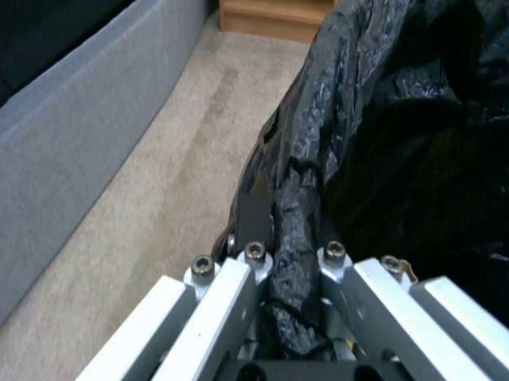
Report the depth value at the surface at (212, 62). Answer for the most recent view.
It's roughly 82.4 cm from the lens.
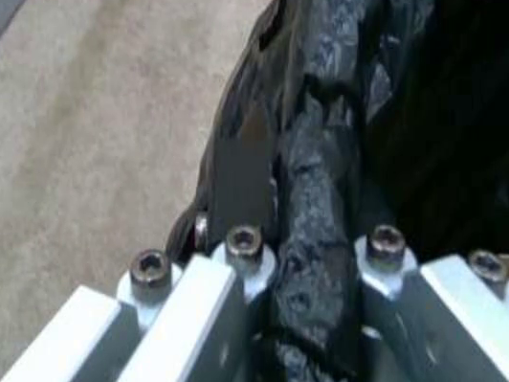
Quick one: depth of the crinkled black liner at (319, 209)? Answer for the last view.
Depth: 10.0 cm.
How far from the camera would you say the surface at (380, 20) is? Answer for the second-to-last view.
Close to 13.8 cm.
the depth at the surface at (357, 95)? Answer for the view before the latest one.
Approximately 13.3 cm.
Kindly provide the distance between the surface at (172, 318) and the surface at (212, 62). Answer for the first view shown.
About 82.5 cm apart.
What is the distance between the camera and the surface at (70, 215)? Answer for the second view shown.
I'd estimate 49.3 cm.
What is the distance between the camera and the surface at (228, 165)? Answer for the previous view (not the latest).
Its depth is about 57.9 cm.
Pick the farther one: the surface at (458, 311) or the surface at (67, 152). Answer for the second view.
My answer is the surface at (67, 152).
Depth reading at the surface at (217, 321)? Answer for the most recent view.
I'd say 8.1 cm.
